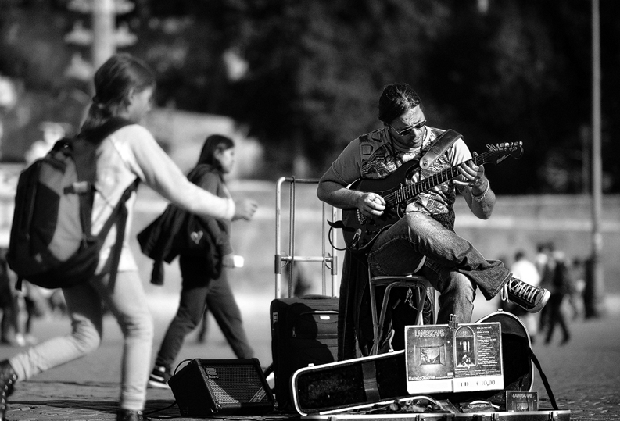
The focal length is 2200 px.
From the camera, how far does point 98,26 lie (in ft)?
216

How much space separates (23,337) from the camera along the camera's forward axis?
36.4 m

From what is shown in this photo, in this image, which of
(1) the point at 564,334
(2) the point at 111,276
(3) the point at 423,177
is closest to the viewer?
(2) the point at 111,276

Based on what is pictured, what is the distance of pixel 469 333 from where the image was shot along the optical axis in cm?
1220

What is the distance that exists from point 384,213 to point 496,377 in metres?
1.28

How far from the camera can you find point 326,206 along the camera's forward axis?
17.3 metres

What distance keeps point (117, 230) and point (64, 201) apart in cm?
41

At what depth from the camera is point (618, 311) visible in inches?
2570

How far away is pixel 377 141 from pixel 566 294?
2520cm

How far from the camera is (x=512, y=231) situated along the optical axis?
6769 cm

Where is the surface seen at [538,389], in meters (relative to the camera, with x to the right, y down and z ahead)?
(1.89, 1.48, 18.23)

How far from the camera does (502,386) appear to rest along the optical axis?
1235 cm

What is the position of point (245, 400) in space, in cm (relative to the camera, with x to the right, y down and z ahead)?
(-41, 121, 1399)

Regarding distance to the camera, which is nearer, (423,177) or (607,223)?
(423,177)

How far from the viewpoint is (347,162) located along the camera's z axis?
531 inches

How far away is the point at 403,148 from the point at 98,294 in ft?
9.35

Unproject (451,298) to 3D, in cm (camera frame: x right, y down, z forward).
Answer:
(80, 50, 1237)

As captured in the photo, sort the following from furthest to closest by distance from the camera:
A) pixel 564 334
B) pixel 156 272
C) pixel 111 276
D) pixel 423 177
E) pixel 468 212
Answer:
1. pixel 468 212
2. pixel 564 334
3. pixel 156 272
4. pixel 423 177
5. pixel 111 276

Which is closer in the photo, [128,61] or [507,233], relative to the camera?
[128,61]

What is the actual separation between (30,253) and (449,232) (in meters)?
2.71

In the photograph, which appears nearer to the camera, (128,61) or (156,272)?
(128,61)

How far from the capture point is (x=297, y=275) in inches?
1865

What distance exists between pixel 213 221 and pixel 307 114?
197 ft
